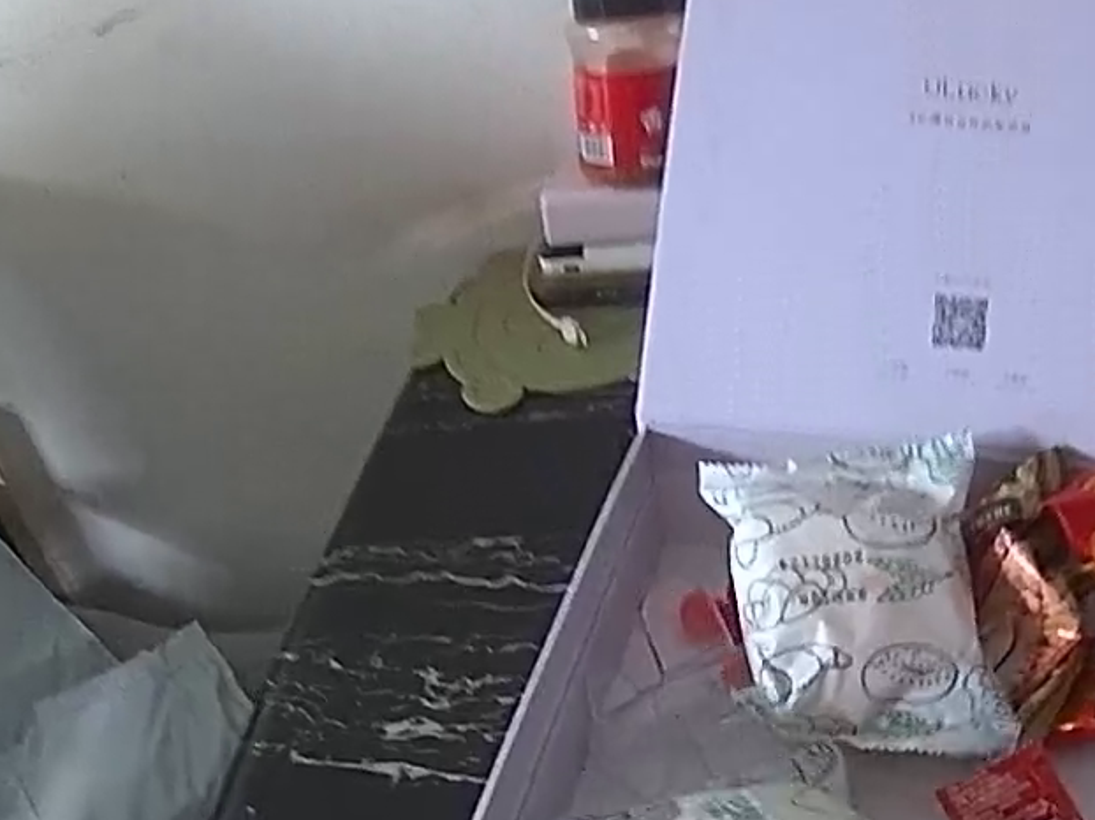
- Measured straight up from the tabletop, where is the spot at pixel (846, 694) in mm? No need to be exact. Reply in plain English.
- It's 43 mm up.
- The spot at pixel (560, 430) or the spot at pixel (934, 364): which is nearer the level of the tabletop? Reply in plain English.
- It's the spot at pixel (560, 430).
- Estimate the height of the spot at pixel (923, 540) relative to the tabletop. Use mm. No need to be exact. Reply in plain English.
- It's 67 mm up.
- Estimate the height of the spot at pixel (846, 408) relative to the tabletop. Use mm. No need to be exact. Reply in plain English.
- Its height is 67 mm.
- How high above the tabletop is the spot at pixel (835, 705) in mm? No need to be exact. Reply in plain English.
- It's 40 mm up.
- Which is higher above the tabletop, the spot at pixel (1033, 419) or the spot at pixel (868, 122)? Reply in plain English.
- The spot at pixel (868, 122) is higher.
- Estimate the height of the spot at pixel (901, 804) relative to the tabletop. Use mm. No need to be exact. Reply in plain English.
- It's 0 mm up.
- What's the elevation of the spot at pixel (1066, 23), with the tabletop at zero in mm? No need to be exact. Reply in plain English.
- It's 183 mm up.
